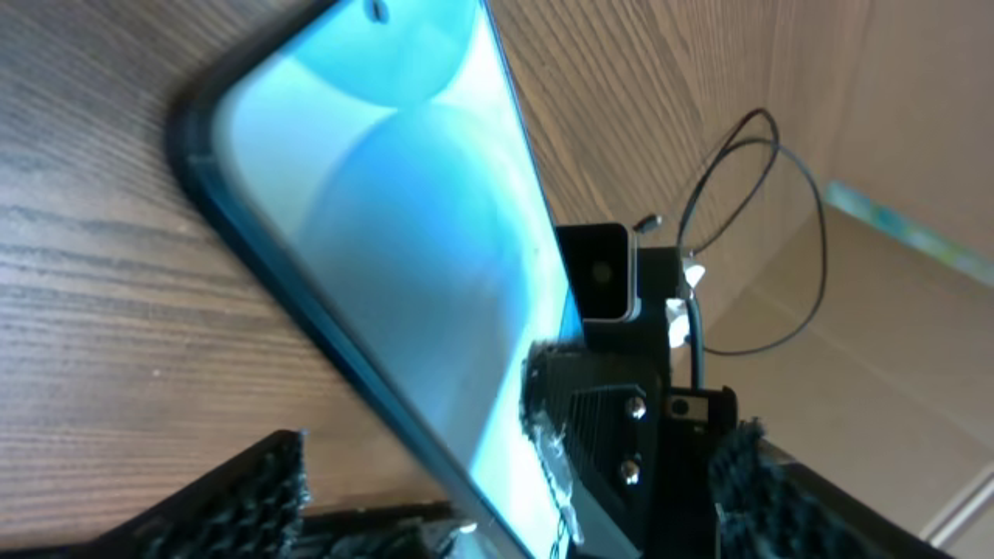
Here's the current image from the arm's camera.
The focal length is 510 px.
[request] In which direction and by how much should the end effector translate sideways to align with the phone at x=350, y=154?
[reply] Left: 2 centimetres.
